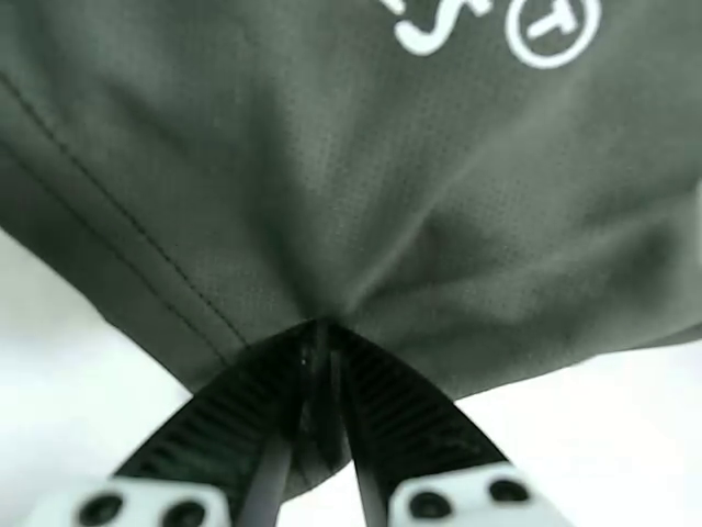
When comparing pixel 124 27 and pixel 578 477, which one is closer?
pixel 124 27

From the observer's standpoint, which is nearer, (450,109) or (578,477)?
(450,109)

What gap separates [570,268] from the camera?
12.2 cm

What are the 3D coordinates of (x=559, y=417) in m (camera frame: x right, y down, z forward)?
(0.060, 0.044, 0.142)

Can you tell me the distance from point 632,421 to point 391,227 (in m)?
0.10

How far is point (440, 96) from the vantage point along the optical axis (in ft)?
0.32

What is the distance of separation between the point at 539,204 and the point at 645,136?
2.7 centimetres

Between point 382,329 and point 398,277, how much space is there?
15mm

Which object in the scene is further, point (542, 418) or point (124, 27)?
point (542, 418)

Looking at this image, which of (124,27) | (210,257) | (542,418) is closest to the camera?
(124,27)

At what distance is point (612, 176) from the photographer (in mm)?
113

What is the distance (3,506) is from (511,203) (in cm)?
16.1

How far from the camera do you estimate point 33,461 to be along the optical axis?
0.13m

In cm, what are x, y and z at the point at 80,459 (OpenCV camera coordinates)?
(-7.2, 5.2, 13.2)

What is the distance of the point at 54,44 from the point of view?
9.1 centimetres

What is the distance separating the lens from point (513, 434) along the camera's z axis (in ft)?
0.47

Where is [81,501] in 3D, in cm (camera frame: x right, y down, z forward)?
(-3.9, 3.4, 7.2)

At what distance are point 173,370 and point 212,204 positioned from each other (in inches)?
1.70

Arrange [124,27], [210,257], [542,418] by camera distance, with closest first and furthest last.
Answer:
[124,27] < [210,257] < [542,418]

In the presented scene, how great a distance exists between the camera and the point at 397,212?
0.11 metres

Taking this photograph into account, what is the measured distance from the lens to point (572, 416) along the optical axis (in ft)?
0.47

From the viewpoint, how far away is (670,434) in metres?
0.15

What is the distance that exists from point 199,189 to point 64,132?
0.03 m
